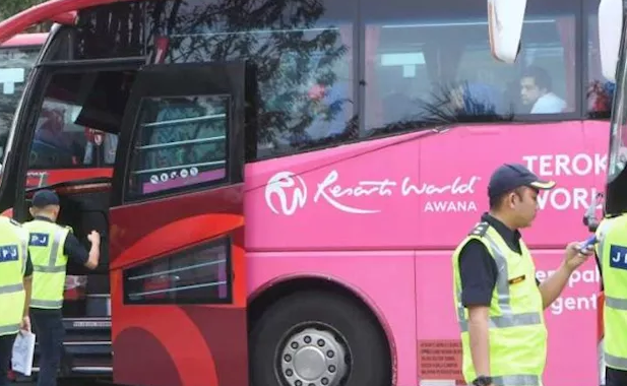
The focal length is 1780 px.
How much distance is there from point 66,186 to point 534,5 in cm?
460

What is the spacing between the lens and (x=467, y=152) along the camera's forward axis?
1255cm

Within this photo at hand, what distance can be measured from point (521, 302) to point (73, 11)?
7.31m

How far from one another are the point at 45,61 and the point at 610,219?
697cm

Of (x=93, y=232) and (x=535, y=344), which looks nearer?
(x=535, y=344)

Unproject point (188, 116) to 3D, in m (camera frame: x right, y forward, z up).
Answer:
(-0.93, 13.17, 0.57)

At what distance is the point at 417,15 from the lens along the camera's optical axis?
12844 millimetres

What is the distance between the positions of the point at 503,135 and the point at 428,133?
53 cm

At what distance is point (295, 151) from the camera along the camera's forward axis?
42.5ft

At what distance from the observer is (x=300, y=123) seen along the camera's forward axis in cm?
1297

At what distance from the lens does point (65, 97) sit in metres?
14.2

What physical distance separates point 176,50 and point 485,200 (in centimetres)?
270

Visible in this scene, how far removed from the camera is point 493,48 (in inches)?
320

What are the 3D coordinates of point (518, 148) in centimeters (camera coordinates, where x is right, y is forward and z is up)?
(143, 1243, 31)

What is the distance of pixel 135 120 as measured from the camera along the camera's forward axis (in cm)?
1335

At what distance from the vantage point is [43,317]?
12683mm

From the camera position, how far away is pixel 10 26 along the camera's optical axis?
1408 cm

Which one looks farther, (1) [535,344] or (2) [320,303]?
(2) [320,303]

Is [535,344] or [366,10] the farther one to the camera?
[366,10]

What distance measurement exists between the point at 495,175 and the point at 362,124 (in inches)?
217

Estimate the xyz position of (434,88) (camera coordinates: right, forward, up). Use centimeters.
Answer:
(86, 1267, 74)
